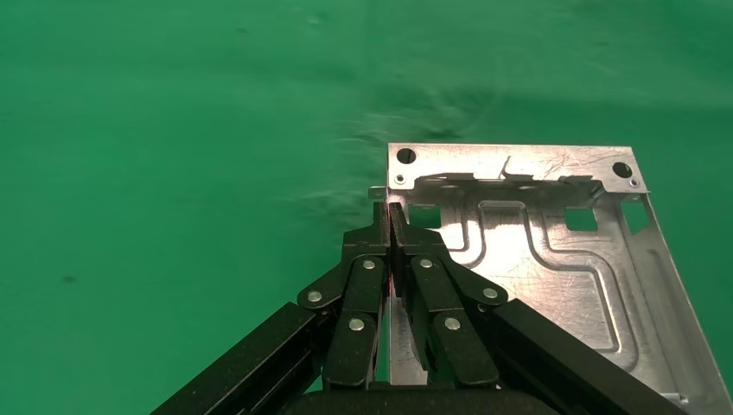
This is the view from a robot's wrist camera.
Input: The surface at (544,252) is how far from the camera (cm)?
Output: approximately 16.0 cm
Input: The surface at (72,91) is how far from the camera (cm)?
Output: approximately 22.3 cm
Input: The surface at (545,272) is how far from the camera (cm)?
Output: approximately 15.6 cm
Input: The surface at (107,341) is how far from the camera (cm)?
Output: approximately 19.3 cm
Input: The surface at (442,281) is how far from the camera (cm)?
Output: approximately 10.6 cm
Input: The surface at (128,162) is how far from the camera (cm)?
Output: approximately 21.6 cm
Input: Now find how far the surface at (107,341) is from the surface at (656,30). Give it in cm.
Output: approximately 39.9 cm
